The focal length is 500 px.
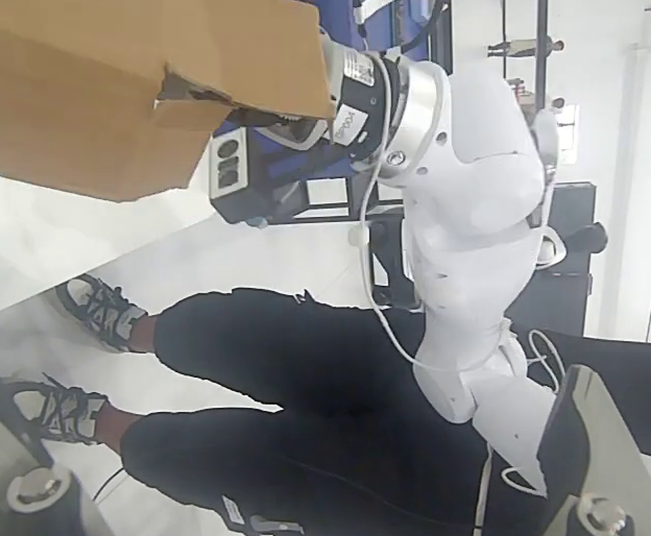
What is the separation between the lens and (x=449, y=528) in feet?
1.910

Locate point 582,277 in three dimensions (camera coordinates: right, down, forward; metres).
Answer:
(1.847, 0.067, 3.575)

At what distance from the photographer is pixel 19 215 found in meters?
0.403

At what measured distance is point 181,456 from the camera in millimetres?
857

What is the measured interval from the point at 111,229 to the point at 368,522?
494mm

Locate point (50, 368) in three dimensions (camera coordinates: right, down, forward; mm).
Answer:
(-666, 239, 1174)

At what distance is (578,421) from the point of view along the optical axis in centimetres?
10.3

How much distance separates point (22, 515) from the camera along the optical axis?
65 mm

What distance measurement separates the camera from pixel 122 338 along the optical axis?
1251 millimetres

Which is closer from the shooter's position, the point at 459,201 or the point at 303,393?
the point at 459,201

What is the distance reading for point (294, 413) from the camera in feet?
2.751

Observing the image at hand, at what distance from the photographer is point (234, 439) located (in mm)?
817

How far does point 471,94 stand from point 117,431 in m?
1.025

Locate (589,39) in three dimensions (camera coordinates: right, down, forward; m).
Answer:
(3.303, -2.849, 6.562)

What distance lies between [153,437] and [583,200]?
347.2 cm

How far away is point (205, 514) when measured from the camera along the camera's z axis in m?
1.716

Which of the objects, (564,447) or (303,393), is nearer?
(564,447)

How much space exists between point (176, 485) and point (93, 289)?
59.9cm

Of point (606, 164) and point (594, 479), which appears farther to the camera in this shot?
point (606, 164)

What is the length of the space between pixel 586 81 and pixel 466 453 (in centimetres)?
724.8

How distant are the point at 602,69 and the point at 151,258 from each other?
6867 millimetres

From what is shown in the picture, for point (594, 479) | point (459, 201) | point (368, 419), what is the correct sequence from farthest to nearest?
point (368, 419) > point (459, 201) > point (594, 479)

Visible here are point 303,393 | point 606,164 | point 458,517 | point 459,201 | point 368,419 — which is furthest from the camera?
point 606,164
